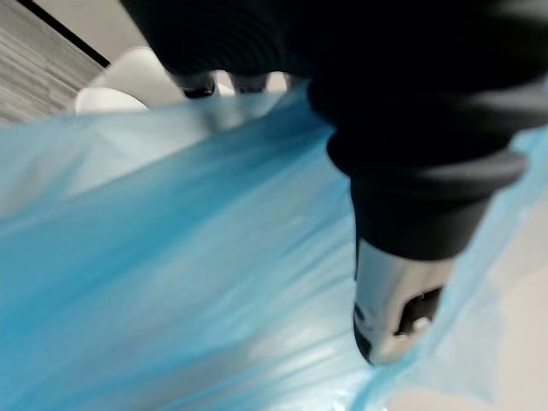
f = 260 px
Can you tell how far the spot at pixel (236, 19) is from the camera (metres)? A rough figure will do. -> It's roughly 0.07 m from the lens.
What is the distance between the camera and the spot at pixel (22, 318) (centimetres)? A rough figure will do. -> 14 cm from the camera.
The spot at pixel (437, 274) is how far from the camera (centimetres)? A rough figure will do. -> Maybe 6 cm.
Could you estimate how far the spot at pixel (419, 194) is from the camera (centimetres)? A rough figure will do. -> I'd say 5 cm.
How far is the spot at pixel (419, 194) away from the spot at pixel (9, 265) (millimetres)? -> I get 200 mm.
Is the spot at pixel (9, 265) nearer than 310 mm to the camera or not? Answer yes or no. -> Yes.
